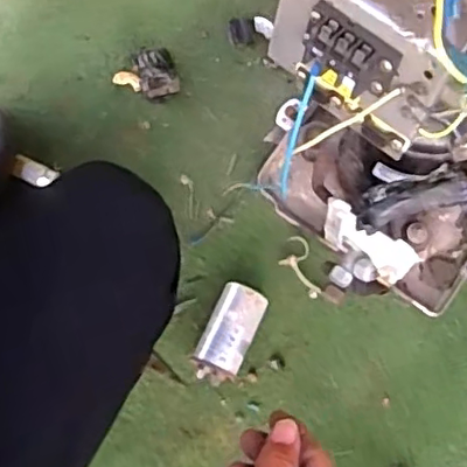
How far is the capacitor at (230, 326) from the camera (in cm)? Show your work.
Opposite edges: (254, 289), (210, 382)
Actual span ≈ 10.9 cm
Span in the image = √((254 - 210)² + (382 - 289)²) = 103 px
Focal length ≈ 710 px
Distance = focal length · actual span / span in the image = 710 · 10.9 / 103 = 75.1 cm
